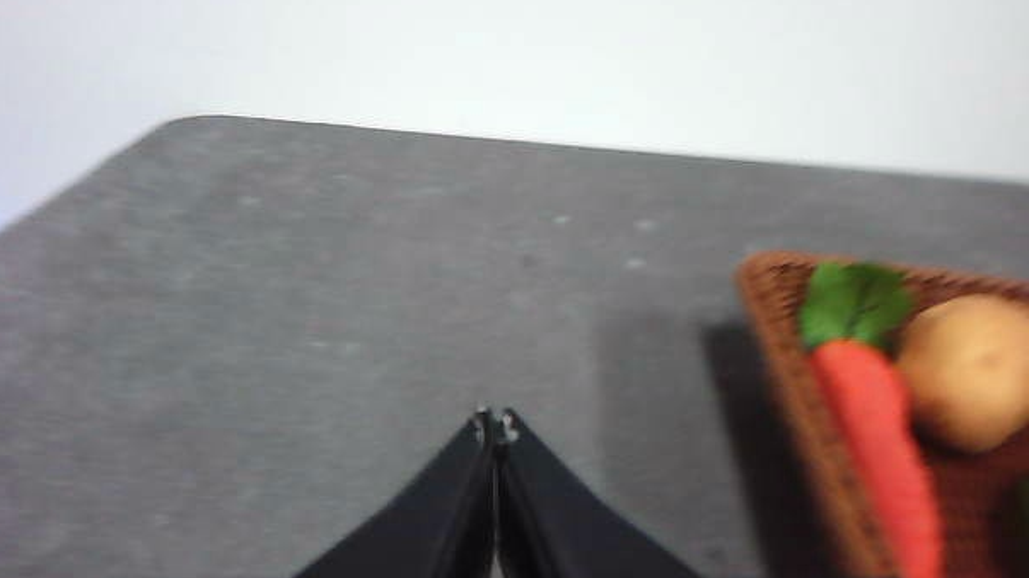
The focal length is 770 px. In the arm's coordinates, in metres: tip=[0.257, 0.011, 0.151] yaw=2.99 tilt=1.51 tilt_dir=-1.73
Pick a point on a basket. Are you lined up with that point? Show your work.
Basket: pixel (790, 381)
Going straight down, the gripper lands: below the picture
Error right in the picture ≈ 0.123 m
Error up in the picture ≈ 0.150 m
Picture right, in the arm's axes = (cos(yaw), sin(yaw)) = (cos(2.99), sin(2.99)) = (-0.989, 0.151)
Picture up, in the arm's axes = (-sin(yaw), cos(yaw)) = (-0.151, -0.989)
Move = error right × picture right + error up × picture up = 0.123 × (-0.989, 0.151) + 0.150 × (-0.151, -0.989) = (-0.144, -0.130) m
Target = tip + move = (0.257, 0.011) + (-0.144, -0.130) = (0.113, -0.119) m
Length of the move = √((-0.144)² + (-0.130)²) = 0.194 m
Lined up (within 0.02 m)? 0.194 ≥ 0.02, so no
